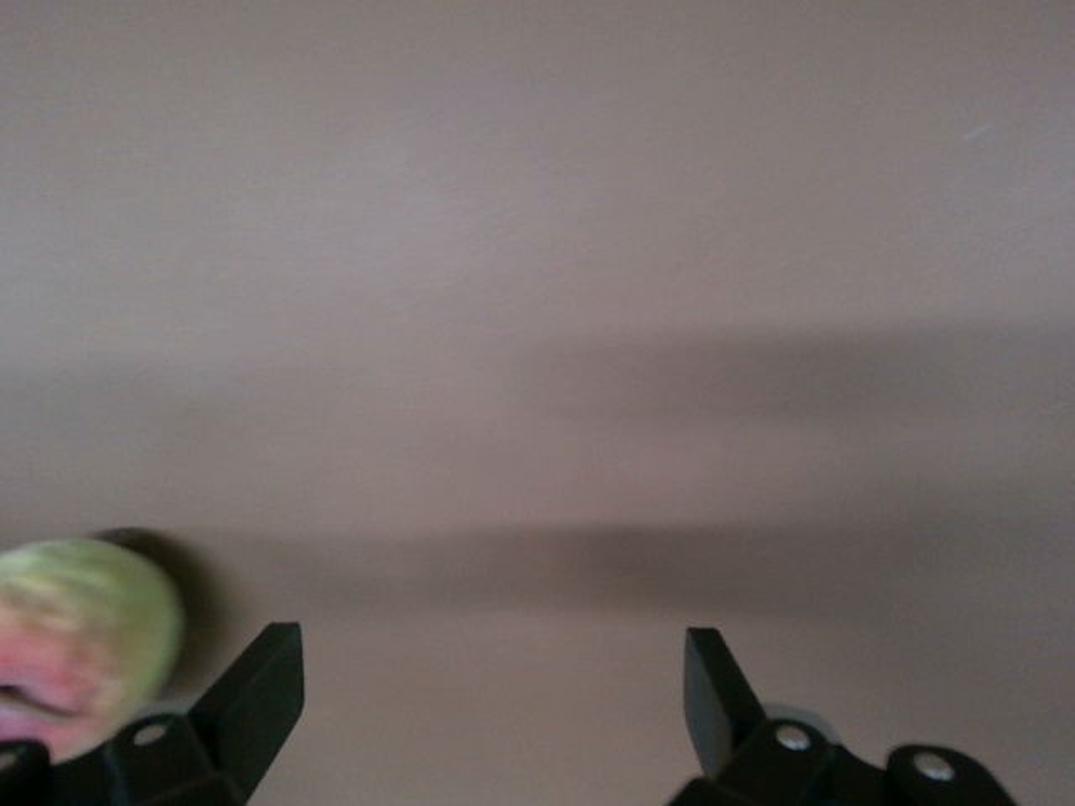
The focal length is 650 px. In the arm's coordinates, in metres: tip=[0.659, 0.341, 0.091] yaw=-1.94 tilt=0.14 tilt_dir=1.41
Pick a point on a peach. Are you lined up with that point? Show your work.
Peach: at (76, 647)
Going straight down, the gripper lands at: (544, 523)
Error right in the picture: about -0.159 m
Error up in the picture: about -0.032 m
Picture right, in the arm's axes = (cos(yaw), sin(yaw)) = (cos(-1.94), sin(-1.94)) = (-0.361, -0.933)
Picture up, in the arm's axes = (-sin(yaw), cos(yaw)) = (0.933, -0.361)
Move = error right * picture right + error up * picture up = -0.159 * (-0.361, -0.933) + (-0.032) * (0.933, -0.361) = (0.028, 0.160) m
New position = tip + move = (0.659, 0.341) + (0.028, 0.160) = (0.687, 0.501) m
Distance to move = sqrt(0.028^2 + 0.160^2) = 0.162 m
Lined up (within 0.02 m)? 0.162 >= 0.02, so no
